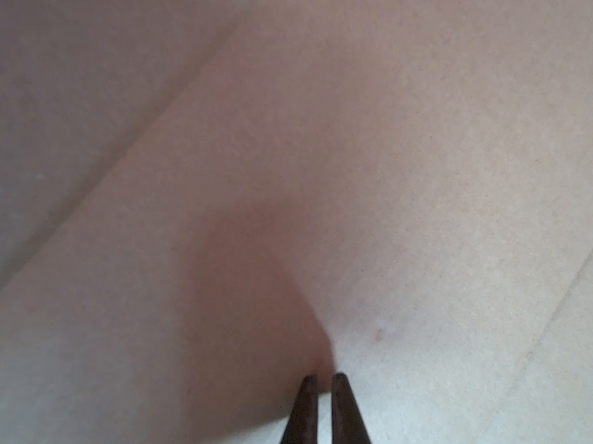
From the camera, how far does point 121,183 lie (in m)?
0.080

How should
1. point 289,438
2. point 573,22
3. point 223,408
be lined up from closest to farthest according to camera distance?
point 289,438, point 223,408, point 573,22

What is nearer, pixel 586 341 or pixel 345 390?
pixel 345 390

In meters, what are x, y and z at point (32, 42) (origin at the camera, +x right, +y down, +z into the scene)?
(-0.060, -0.039, 0.075)

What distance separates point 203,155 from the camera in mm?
84

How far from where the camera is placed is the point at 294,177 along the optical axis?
90mm

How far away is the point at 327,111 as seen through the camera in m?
0.091

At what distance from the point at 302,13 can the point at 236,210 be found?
0.058 metres

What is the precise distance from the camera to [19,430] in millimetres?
80

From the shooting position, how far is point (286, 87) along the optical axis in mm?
88

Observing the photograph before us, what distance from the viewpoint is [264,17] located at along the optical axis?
86 millimetres

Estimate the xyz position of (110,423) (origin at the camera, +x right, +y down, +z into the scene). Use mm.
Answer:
(-48, 50, 84)

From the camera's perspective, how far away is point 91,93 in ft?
0.255

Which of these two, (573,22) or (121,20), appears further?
(573,22)

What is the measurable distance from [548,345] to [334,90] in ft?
0.461

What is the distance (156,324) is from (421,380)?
91 millimetres

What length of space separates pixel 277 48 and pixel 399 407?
119mm

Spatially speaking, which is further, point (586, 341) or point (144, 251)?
point (586, 341)

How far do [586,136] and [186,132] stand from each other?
0.163 m

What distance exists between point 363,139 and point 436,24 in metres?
0.048

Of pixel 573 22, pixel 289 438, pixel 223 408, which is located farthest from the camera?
pixel 573 22

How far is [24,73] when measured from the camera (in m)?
0.075

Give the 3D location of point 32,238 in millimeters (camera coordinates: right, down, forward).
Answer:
(-62, 4, 77)
